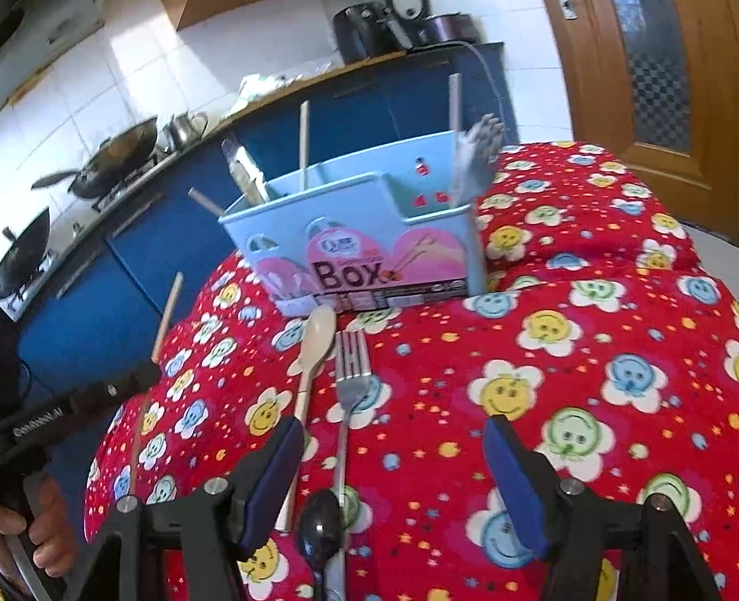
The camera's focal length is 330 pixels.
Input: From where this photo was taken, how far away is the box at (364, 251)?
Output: 22.5 centimetres
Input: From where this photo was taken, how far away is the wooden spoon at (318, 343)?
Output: 23.7 centimetres
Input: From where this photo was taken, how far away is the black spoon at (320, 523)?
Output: 13.3 centimetres
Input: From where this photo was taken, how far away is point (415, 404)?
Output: 17.9 centimetres
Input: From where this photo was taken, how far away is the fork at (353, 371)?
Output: 21.3 centimetres
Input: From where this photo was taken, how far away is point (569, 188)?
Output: 29.4 centimetres
